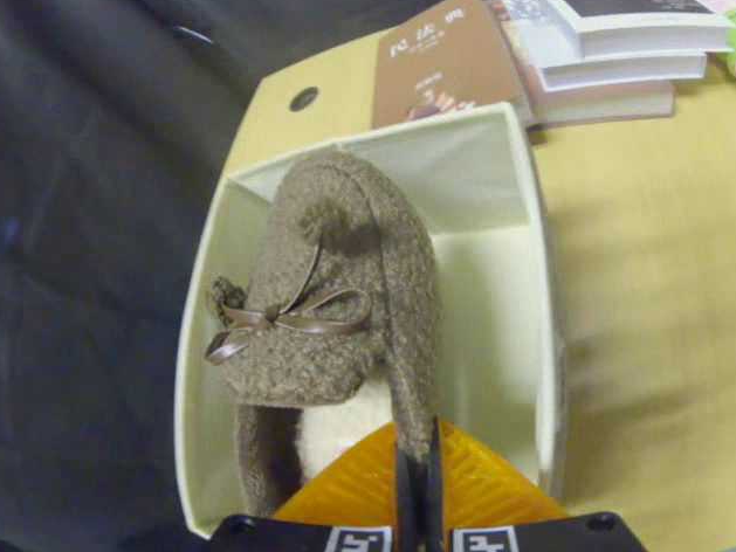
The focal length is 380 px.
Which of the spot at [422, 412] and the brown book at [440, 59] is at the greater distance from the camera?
The brown book at [440, 59].
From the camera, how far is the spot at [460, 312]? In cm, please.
28.0 centimetres.
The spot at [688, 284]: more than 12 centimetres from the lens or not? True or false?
True.
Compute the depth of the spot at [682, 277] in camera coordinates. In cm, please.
21.3 centimetres.
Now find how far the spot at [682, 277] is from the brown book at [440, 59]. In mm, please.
333 millimetres.
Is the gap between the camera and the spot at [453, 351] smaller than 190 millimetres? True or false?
False.
